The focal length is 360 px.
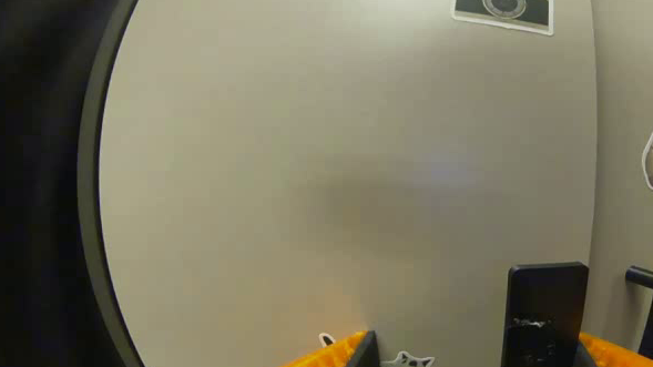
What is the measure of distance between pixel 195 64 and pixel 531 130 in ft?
0.55

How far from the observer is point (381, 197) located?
150 mm

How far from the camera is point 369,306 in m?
0.15

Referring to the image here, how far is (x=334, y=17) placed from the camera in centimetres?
15.0

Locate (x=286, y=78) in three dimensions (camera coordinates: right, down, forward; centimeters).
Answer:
(-2.1, -5.2, 15.5)

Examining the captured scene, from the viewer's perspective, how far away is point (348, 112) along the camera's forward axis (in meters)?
0.15

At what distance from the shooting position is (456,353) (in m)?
0.15

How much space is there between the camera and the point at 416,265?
14.9cm

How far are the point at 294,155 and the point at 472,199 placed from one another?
8.1cm

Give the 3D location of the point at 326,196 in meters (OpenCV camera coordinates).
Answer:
(0.000, 0.006, 0.154)

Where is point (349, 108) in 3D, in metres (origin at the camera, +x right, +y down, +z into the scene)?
(0.009, -0.036, 0.150)

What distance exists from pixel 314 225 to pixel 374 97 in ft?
0.22

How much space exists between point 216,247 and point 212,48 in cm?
10.7

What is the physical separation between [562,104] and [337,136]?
4.16 inches

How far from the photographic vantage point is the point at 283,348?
0.543 ft

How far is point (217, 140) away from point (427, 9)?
4.63 inches

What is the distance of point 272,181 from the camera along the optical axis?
6.26 inches

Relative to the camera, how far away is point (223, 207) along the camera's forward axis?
0.16 metres
